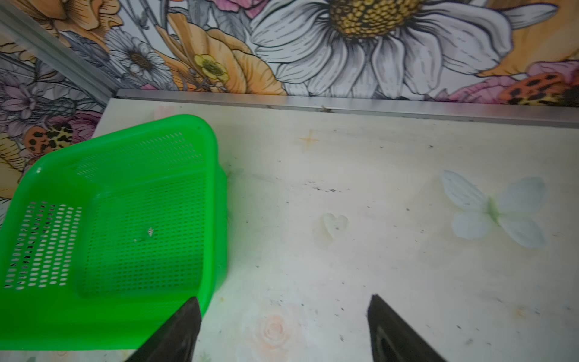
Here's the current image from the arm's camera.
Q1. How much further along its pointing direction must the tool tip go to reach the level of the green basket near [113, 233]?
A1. approximately 9.8 in

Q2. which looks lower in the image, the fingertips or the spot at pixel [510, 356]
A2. the spot at pixel [510, 356]

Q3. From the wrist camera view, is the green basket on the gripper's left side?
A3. yes

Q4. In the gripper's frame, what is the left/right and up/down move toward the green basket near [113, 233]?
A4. 12.5 in to the left; 5.9 in down

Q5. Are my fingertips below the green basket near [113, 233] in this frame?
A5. yes

